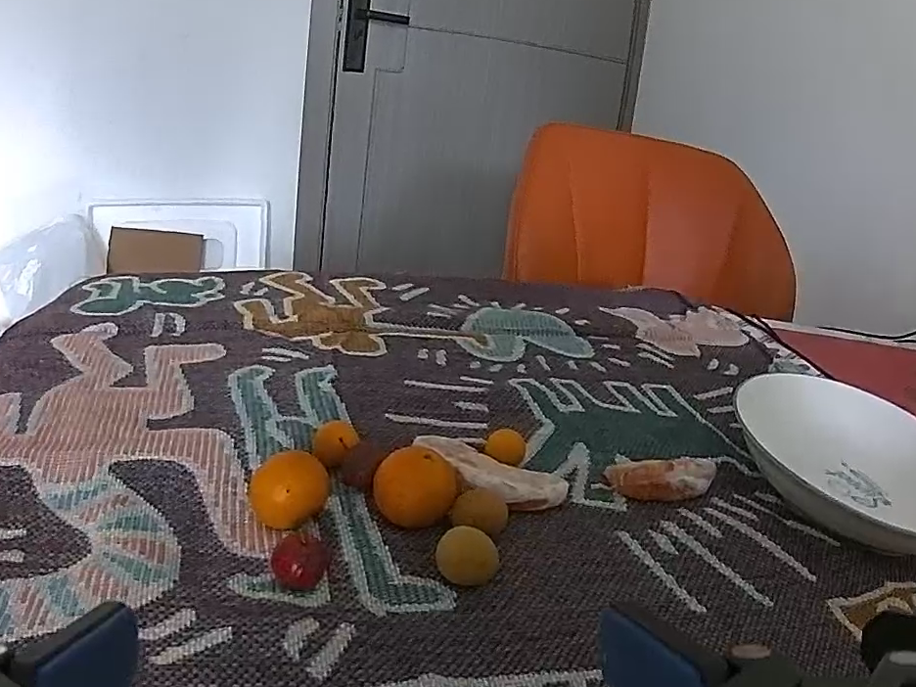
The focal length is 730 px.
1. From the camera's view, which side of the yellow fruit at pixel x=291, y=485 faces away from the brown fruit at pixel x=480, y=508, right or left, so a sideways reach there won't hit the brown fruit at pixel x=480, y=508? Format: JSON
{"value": "left"}
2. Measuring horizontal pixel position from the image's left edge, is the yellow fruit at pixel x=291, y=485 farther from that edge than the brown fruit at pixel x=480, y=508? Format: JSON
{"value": "no"}
